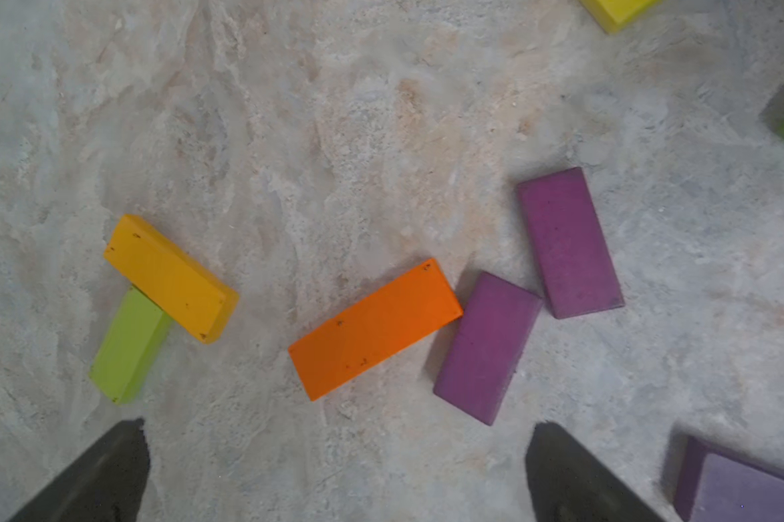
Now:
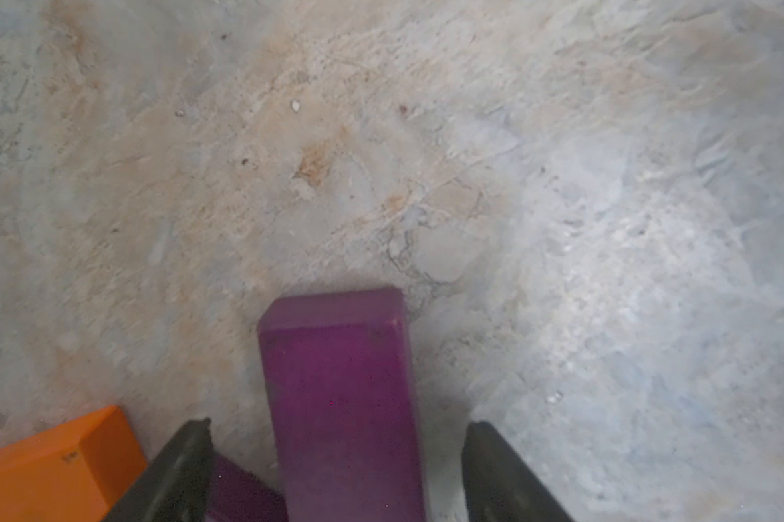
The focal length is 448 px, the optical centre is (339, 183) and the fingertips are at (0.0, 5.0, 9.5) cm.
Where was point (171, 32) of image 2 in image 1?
[454, 85]
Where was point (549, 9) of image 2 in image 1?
[618, 49]
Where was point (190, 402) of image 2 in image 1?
[473, 250]
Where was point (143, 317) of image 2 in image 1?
[446, 211]
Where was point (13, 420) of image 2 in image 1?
[374, 281]
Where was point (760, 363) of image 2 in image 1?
[756, 172]
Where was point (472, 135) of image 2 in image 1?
[595, 101]
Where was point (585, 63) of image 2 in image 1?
[638, 65]
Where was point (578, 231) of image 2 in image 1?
[653, 131]
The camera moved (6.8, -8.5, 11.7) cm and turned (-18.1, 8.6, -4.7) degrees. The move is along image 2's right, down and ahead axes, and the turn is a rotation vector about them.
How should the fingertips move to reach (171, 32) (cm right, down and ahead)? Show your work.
Same point in image 1: (454, 85)
Lens distortion: small
Without the rotation = (454, 85) rotated by (18.1, -8.6, 4.7) degrees = (408, -66)
Parallax in x = 408 - 171 = 237 px
Pixels from centre = 408 - 339 = 69 px
Depth = (focal length × move right - pixels from centre × move ahead) / parallax = (448 × 6.8 - 69 × 11.7) / 237 = (3046.4 - 807.3) / 237 = 2239.1 / 237 = 9.4 cm
Right of the camera ≈ -3.5 cm
Down from the camera ≈ -3.0 cm
Offset = (right, down, depth) - fingertips = (-3.5, -3.0, 9.4) - (0.0, 5.0, 9.5) = (-3.5, -8.0, -0.1) cm
Between the fingers? no
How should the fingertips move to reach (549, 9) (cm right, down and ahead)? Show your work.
Same point in image 1: (618, 49)
Lens distortion: small, but non-square pixels can throw off triangulation
Depth ≈ 8.1 cm
Right of the camera = (x - centre x) × depth / focal length = (549 - 339) × 8.1 / 448 = 3.8 cm
Down from the camera = (y - centre y) × depth / focal length = (9 - 183) × 8.1 / 448 = -3.1 cm
Offset = (right, down, depth) - fingertips = (3.8, -3.1, 8.1) - (0.0, 5.0, 9.5) = (3.8, -8.1, -1.4) cm
Between the fingers? no
